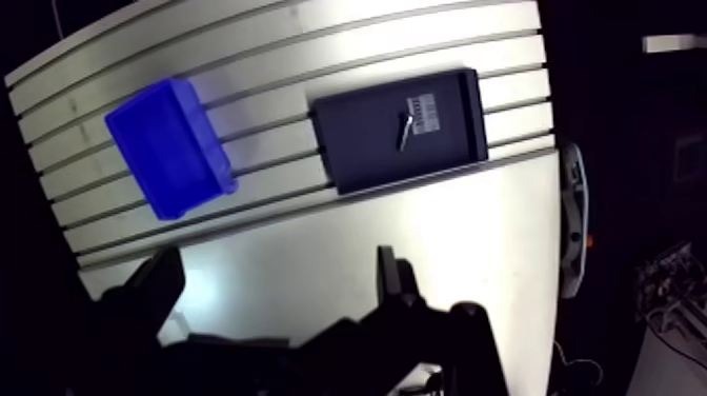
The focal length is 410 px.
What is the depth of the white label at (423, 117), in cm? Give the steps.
Physical size ≈ 5.0 cm
Edges: (419, 94), (427, 132)
Size in the image = √((427 - 419)² + (132 - 94)²) = 39 px
Depth = focal length × physical size / size in the image = 410 × 5.0 / 39 = 52.6 cm
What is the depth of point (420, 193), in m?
0.552
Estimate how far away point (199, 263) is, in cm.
57.6
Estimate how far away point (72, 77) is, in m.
0.457
